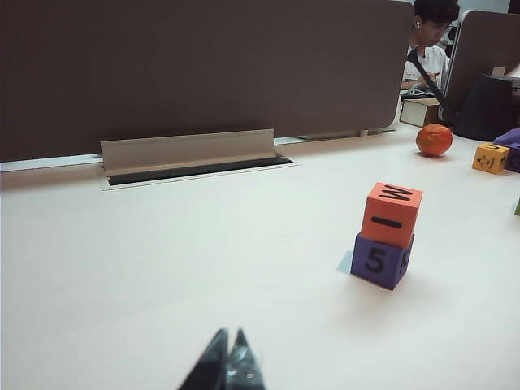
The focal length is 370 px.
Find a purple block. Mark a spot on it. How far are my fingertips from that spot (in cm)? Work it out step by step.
Where the fingertips would meet: pixel (230, 343), depth ≈ 9.5 cm
Purple block: pixel (379, 263), depth ≈ 40.7 cm
Ahead = object depth - fingertip depth = 40.7 - 9.5 = 31.2 cm
Right of the fingertips ≈ 13.4 cm
Down from the fingertips ≈ 3.7 cm
Straight-line distance = √(ahead² + right² + down²) = √(31.2² + 13.4² + 3.7²) = 34.2 cm
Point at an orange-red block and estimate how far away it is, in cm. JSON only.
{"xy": [392, 205], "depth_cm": 37.8}
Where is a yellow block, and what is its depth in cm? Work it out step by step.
Location: (490, 158)
Opposite edges: (487, 171), (494, 145)
Span in the image = √((494 - 487)² + (171 - 145)²) = 27 px
Actual span ≈ 5.8 cm
Distance = focal length · actual span / span in the image = 370 · 5.8 / 27 = 79.5 cm
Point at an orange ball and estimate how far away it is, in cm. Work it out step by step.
Location: (434, 140)
Opposite edges: (434, 123), (434, 155)
Span in the image = 155 - 123 = 32 px
Actual span ≈ 7.3 cm
Distance = focal length · actual span / span in the image = 370 · 7.3 / 32 = 84.4 cm
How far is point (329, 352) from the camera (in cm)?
32.4
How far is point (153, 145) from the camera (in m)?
0.733
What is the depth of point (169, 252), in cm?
45.8
